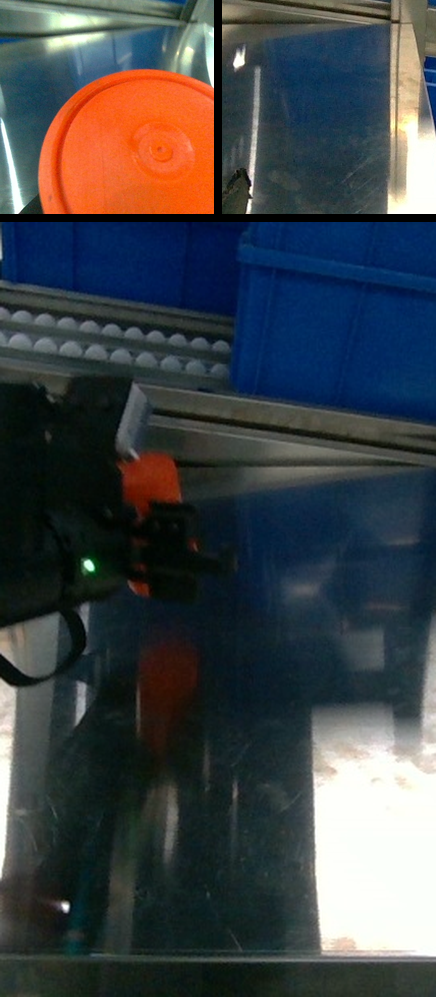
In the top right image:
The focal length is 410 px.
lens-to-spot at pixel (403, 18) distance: 72 cm.
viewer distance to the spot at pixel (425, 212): 35 cm.
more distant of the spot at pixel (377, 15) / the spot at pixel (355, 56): The spot at pixel (377, 15).
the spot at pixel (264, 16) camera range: 76 cm.
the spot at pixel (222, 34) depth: 72 cm.
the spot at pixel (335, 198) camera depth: 38 cm.
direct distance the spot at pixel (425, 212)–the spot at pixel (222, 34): 50 cm.
